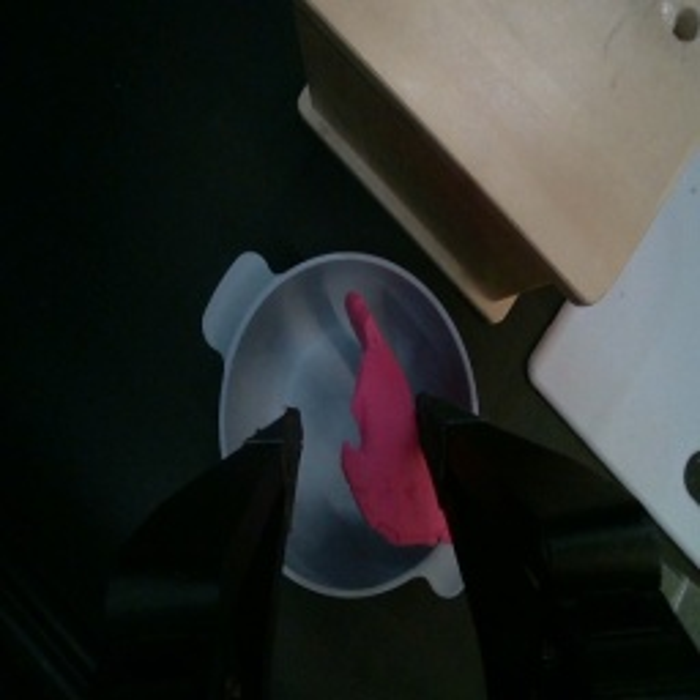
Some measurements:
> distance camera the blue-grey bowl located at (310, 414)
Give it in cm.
26.1 centimetres.
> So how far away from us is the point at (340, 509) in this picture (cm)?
26.0 centimetres.
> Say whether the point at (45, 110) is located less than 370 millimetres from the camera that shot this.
Yes.
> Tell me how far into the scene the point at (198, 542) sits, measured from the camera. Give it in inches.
3.0 inches.
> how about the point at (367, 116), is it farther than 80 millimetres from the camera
Yes.
